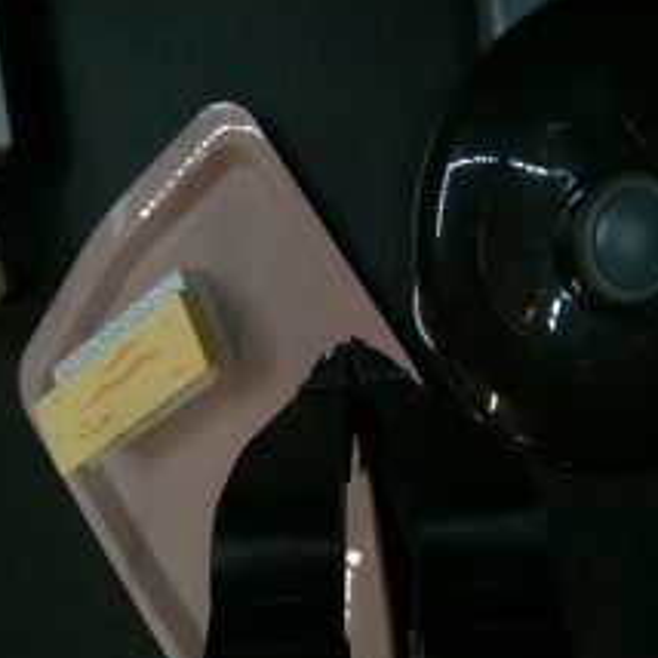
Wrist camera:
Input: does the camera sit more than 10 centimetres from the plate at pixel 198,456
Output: Yes.
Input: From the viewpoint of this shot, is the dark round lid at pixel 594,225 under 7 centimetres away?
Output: No.
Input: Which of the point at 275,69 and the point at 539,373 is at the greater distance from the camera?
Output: The point at 275,69.
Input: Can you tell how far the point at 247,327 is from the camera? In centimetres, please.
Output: 20.1 centimetres.
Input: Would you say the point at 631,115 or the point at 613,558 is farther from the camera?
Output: The point at 613,558.
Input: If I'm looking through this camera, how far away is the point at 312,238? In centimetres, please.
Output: 18.5 centimetres.
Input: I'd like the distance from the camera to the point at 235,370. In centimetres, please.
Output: 20.1 centimetres.
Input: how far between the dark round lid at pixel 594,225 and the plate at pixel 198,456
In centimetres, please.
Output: 16.5 centimetres.
